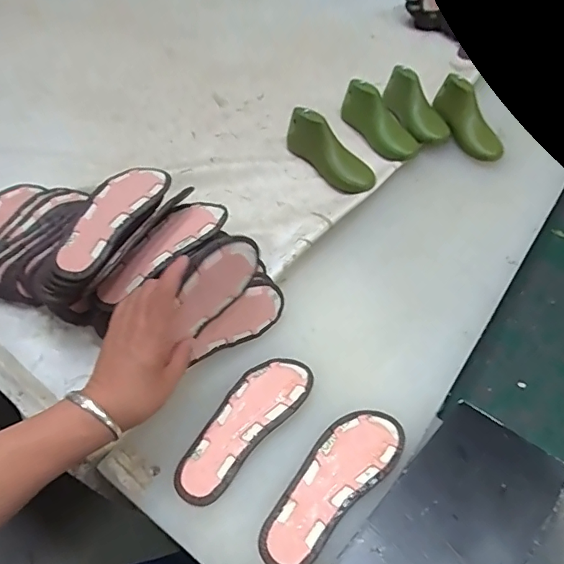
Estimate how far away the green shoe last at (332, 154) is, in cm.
73.2
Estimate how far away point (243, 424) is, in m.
0.48
